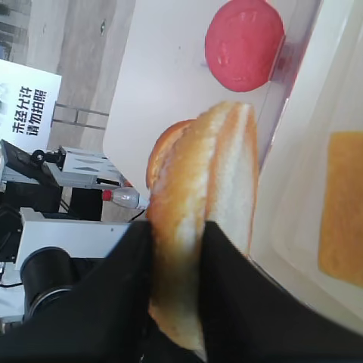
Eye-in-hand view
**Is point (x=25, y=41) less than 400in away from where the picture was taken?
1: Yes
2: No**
1

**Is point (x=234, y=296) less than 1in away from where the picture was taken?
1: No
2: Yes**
1

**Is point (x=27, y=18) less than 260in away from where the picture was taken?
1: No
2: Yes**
2

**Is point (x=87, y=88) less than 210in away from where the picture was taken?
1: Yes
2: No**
1

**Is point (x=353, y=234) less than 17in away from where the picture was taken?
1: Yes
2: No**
1

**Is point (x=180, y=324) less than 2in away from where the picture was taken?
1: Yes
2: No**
2

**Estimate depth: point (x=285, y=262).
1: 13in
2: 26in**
1

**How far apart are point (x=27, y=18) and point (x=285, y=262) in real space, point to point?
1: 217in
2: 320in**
1

